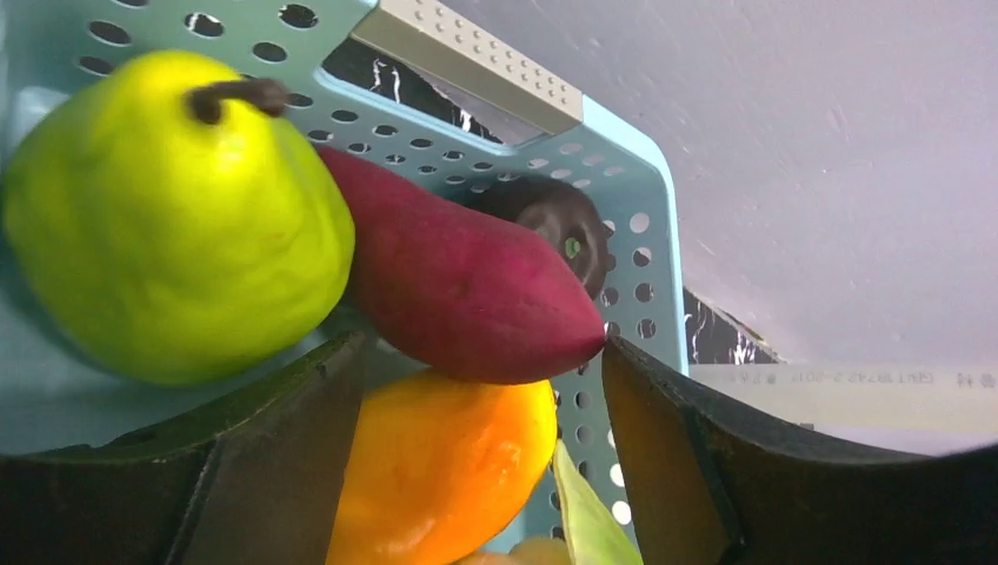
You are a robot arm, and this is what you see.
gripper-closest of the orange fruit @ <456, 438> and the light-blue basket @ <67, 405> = The orange fruit
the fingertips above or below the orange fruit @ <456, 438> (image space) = Above
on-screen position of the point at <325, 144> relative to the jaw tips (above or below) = Above
